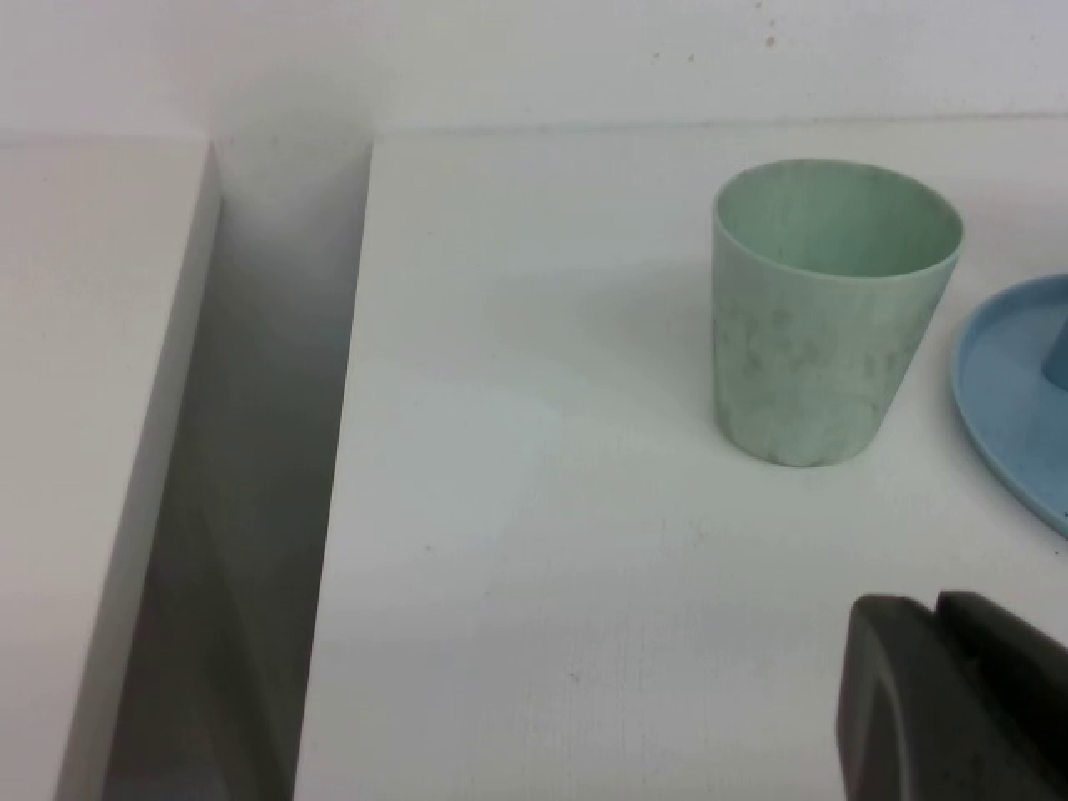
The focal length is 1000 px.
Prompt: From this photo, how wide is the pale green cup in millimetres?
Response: 71 mm

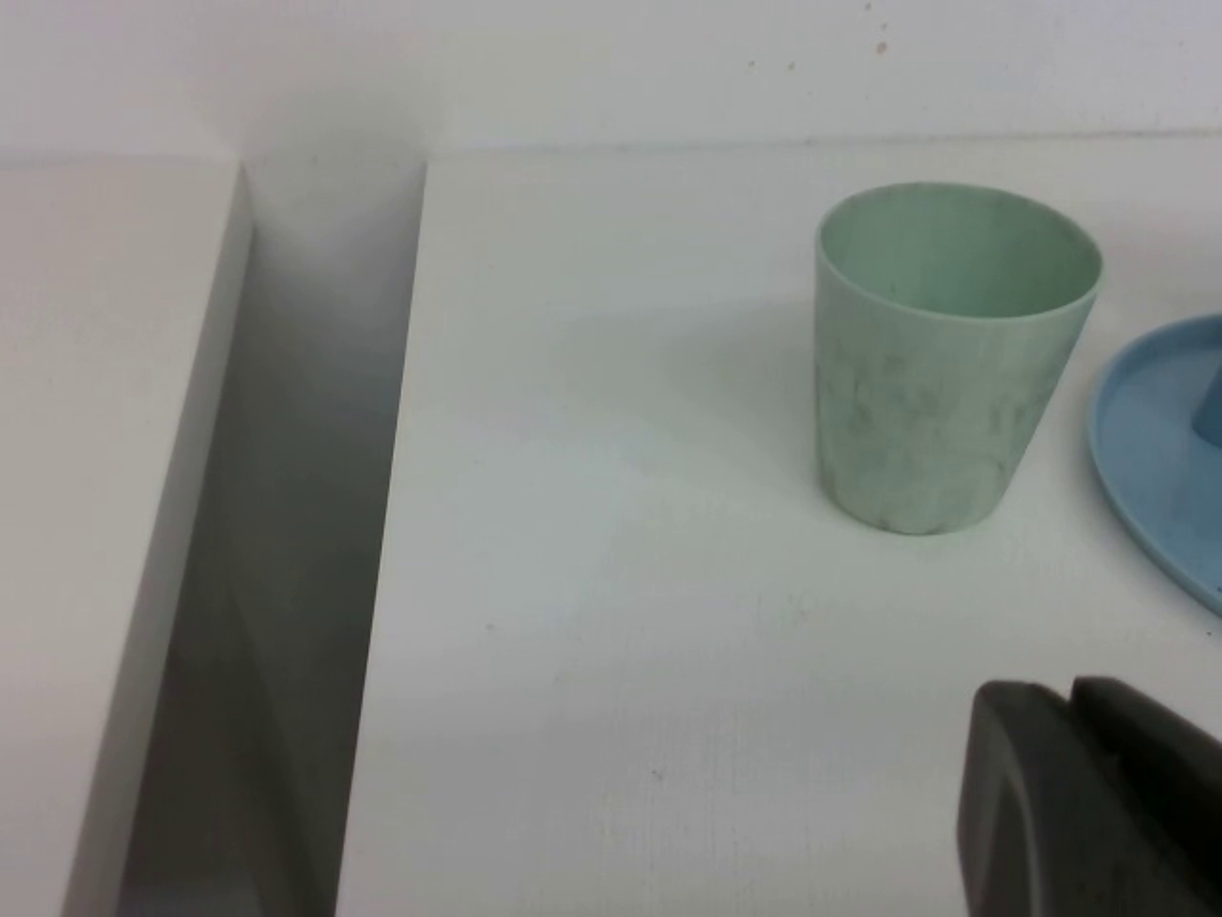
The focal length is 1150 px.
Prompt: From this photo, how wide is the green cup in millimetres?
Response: 71 mm

